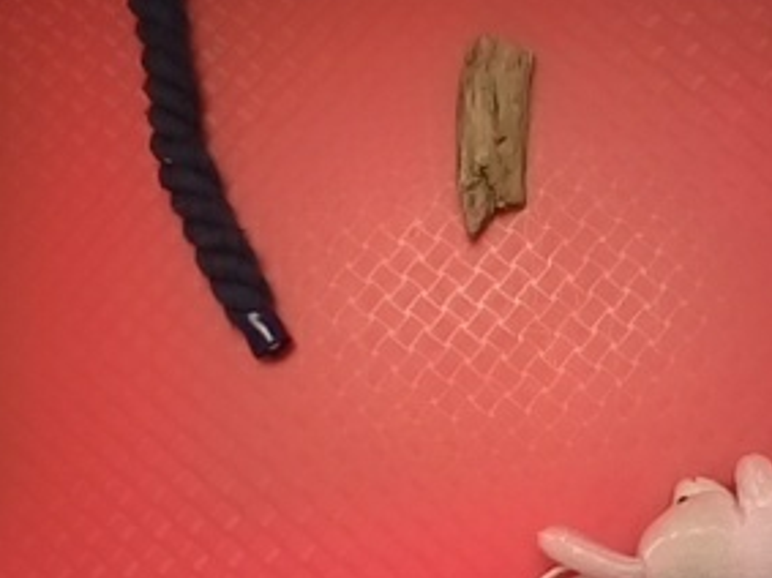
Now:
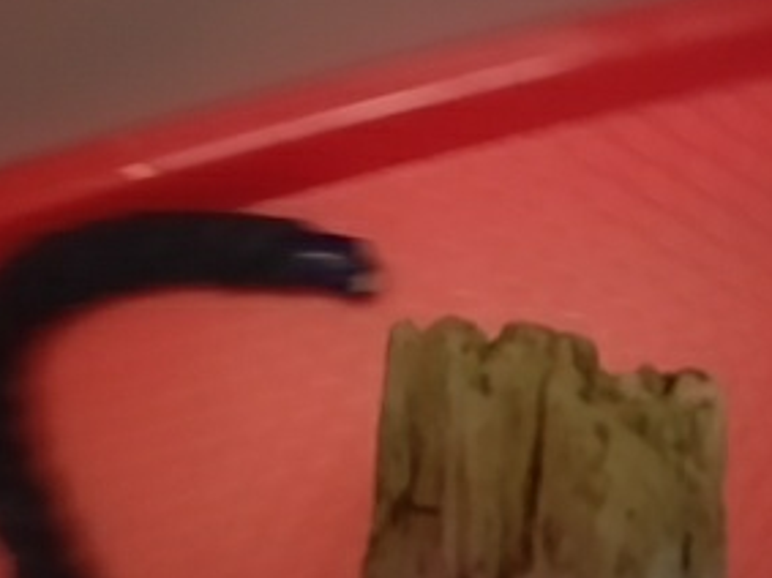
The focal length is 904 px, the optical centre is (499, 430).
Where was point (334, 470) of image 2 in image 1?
[375, 39]
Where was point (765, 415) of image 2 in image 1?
[680, 48]
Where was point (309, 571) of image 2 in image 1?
[346, 102]
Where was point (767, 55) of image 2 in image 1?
out of view
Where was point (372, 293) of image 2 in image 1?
out of view
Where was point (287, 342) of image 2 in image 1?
out of view
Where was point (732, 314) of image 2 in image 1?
out of view
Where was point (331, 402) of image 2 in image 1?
out of view
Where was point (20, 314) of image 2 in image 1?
out of view
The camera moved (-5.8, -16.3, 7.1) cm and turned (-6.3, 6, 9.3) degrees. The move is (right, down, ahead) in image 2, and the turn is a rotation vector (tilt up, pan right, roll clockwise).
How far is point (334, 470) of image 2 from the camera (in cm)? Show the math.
Same point in image 1: (375, 39)
Lens distortion: small
With the camera's turn undone = (375, 39) rotated by (6.3, -6, -9.3) degrees = (192, -61)
Shift in y = -61 - 470 = -531 px
Pixels from centre = -61 - 430 = -491 px
Depth = (focal length · move down - pixels from centre · move ahead) / shift = (904 · (-16.3) - (-491) · 7.1) / (-531) = (-14735.2 - (-3486.1)) / (-531) = -11249.1 / (-531) = 21.2 cm
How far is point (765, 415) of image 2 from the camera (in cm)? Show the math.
Same point in image 1: (680, 48)
Lens distortion: small
With the camera's turn undone = (680, 48) rotated by (6.3, -6, -9.3) degrees = (516, -88)
Shift in y = -88 - 415 = -503 px
Pixels from centre = -88 - 430 = -518 px
Depth = (focal length · move down - pixels from centre · move ahead) / shift = (904 · (-16.3) - (-518) · 7.1) / (-503) = (-14735.2 - (-3677.8)) / (-503) = -11057.4 / (-503) = 22.0 cm
